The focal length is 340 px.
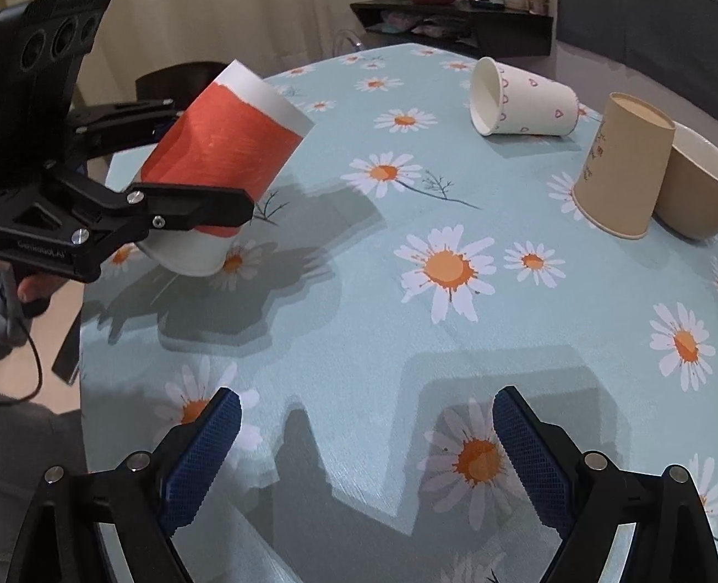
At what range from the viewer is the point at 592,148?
177mm

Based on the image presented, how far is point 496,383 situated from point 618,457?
0.07 m

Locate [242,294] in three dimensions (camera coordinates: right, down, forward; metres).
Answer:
(-0.068, 0.002, 0.191)

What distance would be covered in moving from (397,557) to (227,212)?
156 mm

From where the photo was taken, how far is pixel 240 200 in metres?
0.13

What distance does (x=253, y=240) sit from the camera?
0.715 feet

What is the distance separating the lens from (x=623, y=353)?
135mm

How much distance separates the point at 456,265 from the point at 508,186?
0.301ft

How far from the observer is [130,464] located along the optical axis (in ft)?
0.20

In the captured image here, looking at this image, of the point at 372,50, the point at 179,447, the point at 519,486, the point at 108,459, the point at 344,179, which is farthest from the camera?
the point at 372,50

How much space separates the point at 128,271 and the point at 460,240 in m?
0.25

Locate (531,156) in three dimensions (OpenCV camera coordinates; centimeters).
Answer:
(14.7, -11.6, 24.5)

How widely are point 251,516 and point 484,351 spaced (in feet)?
0.43

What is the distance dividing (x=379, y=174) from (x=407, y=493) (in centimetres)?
21.3

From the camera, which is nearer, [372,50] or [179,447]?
[179,447]

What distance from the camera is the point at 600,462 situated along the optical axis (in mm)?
62

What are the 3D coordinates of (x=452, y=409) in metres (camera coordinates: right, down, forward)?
(0.041, 0.051, 0.136)

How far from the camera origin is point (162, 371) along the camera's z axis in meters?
0.17

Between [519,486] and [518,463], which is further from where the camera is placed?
[519,486]

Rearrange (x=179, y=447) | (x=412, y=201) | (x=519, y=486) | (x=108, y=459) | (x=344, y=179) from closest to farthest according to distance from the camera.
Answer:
(x=179, y=447) < (x=519, y=486) < (x=108, y=459) < (x=412, y=201) < (x=344, y=179)

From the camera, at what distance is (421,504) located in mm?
114

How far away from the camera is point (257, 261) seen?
206 mm

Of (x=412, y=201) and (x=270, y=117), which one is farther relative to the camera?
(x=412, y=201)
